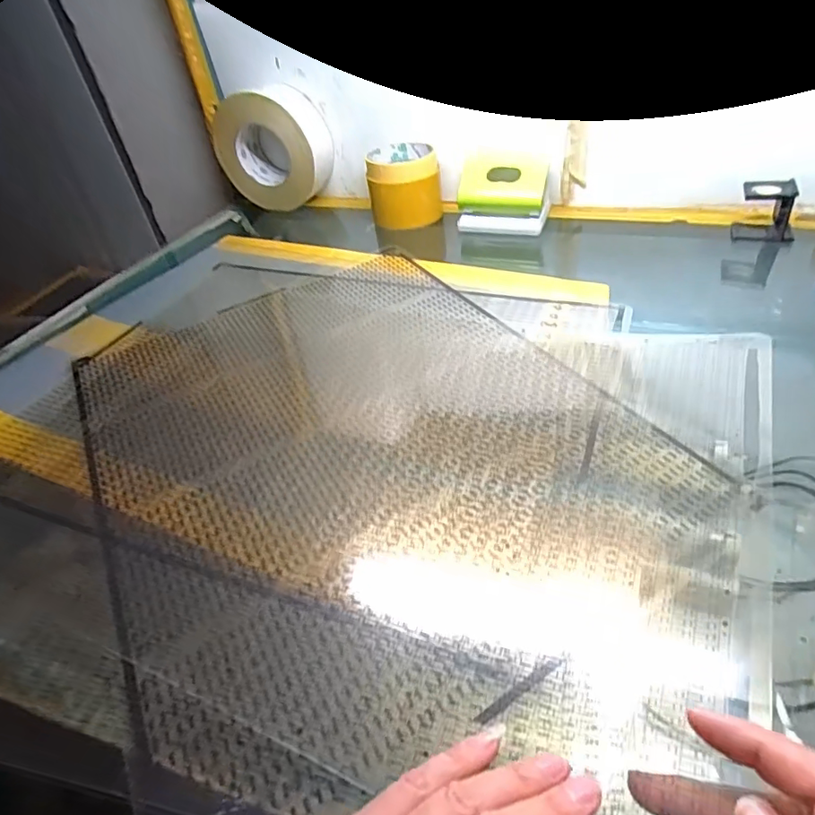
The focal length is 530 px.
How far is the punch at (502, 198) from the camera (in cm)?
59.7
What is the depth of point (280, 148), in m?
0.652
